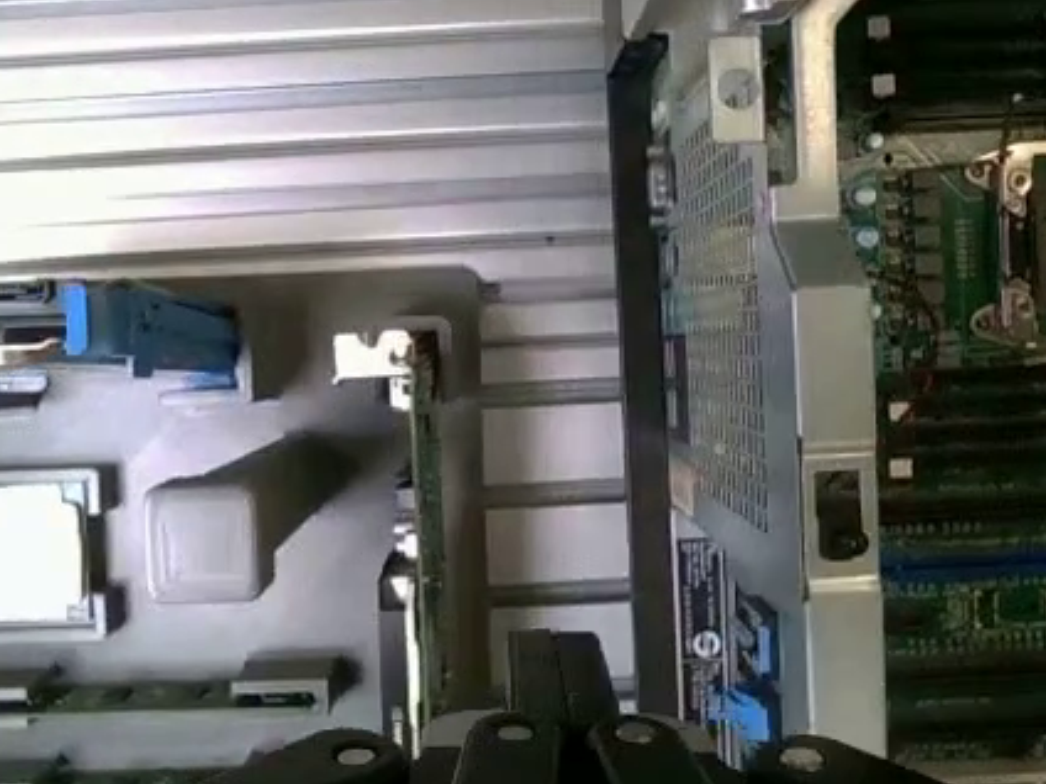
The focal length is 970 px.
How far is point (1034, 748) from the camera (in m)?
0.362
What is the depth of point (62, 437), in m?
0.371
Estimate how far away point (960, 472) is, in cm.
35.9
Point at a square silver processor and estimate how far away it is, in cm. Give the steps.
Position in the image: (28, 536)
Opposite edges: (31, 472), (37, 637)
Span in pixels = sqrt((37 - 31)^2 + (637 - 472)^2) = 165 px
True span ≈ 6.3 cm
Distance from the camera = focal length * true span / span in pixels = 970 * 6.3 / 165 = 37.0 cm
